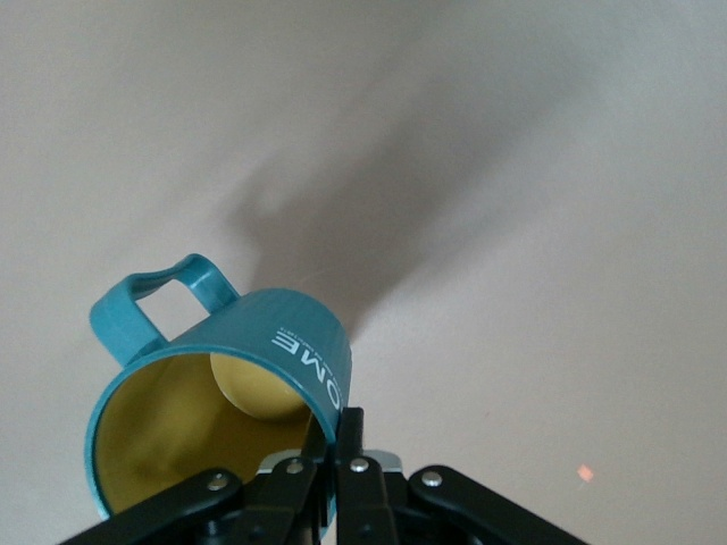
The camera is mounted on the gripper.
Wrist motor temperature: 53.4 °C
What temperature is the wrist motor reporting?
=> The wrist motor is reporting 53.4 °C.
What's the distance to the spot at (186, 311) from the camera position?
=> roughly 27.4 centimeters
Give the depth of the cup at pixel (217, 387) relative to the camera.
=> roughly 22.2 centimeters
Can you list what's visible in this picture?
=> I can see a blue mug with a yellow inside, a black gripper, a pale surface with a shadow on it, and a small orange-pink spot.
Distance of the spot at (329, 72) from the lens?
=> roughly 24.7 centimeters
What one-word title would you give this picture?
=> Mug
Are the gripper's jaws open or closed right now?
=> The jaws are nearly closed, pinching the rim of the mug.
